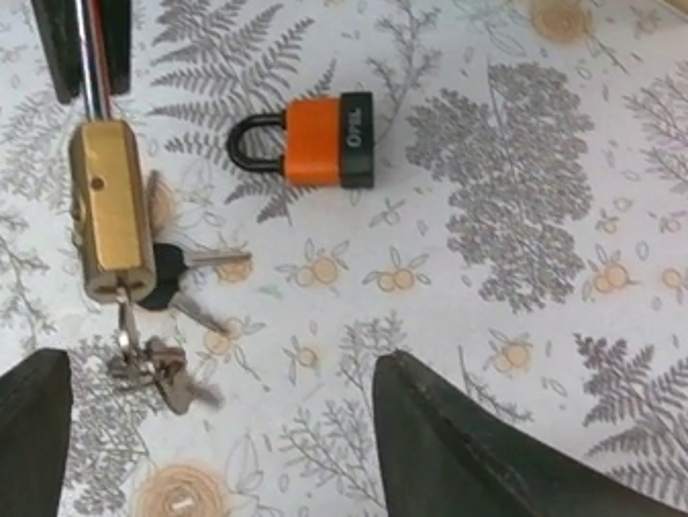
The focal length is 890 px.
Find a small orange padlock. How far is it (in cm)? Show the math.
Pixel: (329, 121)
Edge pixels: (227, 139), (372, 139)
Size in pixels = 372 − 227 = 145 px
Physical size ≈ 7.3 cm
Distance = focal length × physical size ÷ size in pixels = 890 × 7.3 ÷ 145 = 44.8 cm
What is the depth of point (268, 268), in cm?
42.2
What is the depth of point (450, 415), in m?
0.110
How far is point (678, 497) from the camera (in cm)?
36.4
